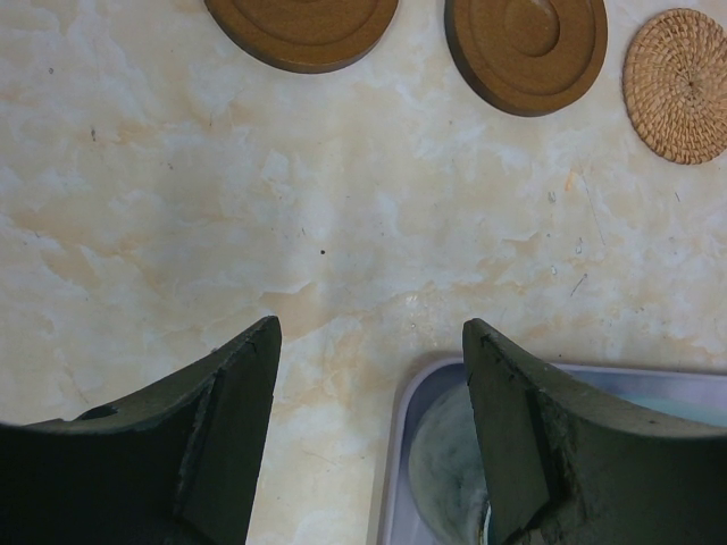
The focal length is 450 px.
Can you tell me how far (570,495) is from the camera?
6.9 centimetres

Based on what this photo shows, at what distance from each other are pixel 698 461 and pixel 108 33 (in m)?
0.28

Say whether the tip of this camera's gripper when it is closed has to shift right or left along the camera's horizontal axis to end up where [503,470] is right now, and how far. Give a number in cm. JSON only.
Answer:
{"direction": "right", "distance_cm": 3.1}

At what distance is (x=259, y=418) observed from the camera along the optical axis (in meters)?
0.12

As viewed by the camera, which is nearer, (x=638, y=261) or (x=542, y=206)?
(x=542, y=206)

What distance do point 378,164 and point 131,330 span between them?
6.28 inches

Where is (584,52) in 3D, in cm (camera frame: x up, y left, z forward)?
(14.0, -13.7, 28.0)

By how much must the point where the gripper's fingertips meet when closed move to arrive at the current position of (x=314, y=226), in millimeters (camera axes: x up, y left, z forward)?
(45, 32, 97)

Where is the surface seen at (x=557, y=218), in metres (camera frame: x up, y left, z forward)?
(0.035, -0.122, 0.287)

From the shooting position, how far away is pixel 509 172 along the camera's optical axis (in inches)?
10.92

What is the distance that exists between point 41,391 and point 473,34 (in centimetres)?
29.9

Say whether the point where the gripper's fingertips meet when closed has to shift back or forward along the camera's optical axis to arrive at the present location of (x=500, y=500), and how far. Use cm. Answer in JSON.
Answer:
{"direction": "back", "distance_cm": 4.3}

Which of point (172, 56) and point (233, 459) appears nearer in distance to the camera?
point (233, 459)

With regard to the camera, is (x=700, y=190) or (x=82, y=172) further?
(x=700, y=190)

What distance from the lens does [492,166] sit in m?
0.27

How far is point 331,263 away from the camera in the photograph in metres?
0.25

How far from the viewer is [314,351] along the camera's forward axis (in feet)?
0.81

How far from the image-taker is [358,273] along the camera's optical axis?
25.3 centimetres

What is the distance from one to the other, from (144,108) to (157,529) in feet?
0.70

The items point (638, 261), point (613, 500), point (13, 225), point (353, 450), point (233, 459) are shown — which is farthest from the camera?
point (638, 261)

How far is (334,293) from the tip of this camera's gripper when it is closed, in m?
0.10

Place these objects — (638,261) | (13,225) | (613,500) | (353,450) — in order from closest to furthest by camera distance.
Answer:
(613,500) → (13,225) → (353,450) → (638,261)

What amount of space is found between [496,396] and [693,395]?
0.968ft

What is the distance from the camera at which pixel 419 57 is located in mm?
261

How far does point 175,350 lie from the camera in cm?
22.9

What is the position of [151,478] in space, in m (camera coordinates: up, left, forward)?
(-0.030, 0.032, 0.065)

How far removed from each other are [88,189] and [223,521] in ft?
0.62
